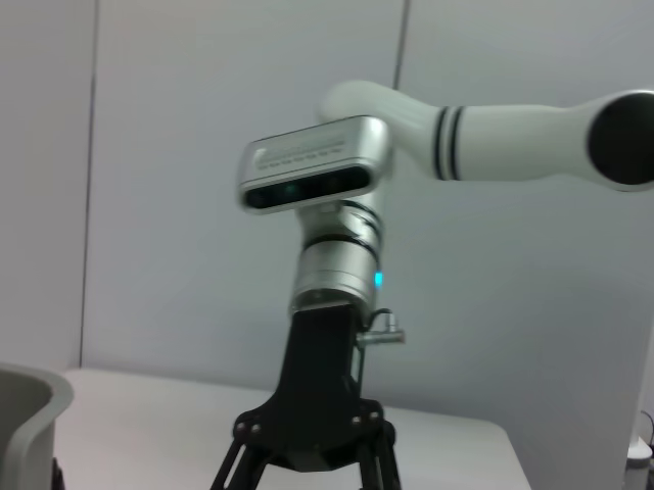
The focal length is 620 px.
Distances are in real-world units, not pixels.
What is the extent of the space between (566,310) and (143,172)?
0.582 meters

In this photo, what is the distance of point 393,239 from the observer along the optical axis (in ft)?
2.674

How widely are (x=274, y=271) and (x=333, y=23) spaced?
1.069ft

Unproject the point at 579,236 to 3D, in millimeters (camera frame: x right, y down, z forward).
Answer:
(328, -16, 795)

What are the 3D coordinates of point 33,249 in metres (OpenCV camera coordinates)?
(-0.379, 0.000, 0.828)

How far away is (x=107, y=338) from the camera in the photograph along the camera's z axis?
2.841ft

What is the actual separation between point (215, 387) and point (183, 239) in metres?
0.202

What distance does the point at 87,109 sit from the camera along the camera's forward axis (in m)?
0.819

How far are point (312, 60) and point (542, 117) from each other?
1.212 feet

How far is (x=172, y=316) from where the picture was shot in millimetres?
855

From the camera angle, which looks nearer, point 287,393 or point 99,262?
point 287,393

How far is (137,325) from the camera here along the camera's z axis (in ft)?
2.822

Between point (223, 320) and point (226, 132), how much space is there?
25.3 centimetres

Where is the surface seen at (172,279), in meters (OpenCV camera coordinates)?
(-0.202, 0.041, 0.847)

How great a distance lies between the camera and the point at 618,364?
0.814 meters

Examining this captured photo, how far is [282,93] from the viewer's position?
80.1 cm

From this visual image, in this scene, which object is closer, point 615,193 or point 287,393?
point 287,393

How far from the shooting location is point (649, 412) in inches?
84.52

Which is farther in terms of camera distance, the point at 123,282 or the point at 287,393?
the point at 123,282

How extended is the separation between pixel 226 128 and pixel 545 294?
0.466 meters

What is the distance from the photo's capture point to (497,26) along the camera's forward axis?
2.536 feet
